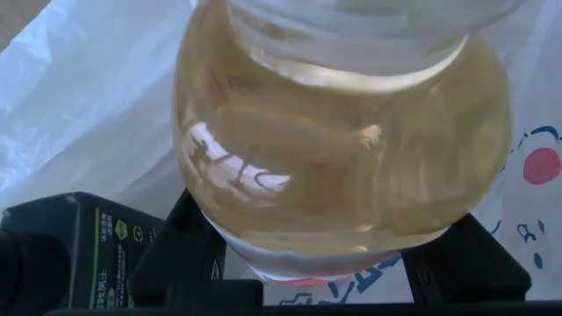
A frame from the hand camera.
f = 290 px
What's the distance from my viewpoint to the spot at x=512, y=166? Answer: 18.4 cm
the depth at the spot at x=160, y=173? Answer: 19.0 cm
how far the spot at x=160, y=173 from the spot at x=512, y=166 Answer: 23.0 cm
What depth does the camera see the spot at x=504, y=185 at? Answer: 18.2 cm
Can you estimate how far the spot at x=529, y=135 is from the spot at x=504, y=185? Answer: 3.9 cm
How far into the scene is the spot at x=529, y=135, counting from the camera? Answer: 18.8 cm
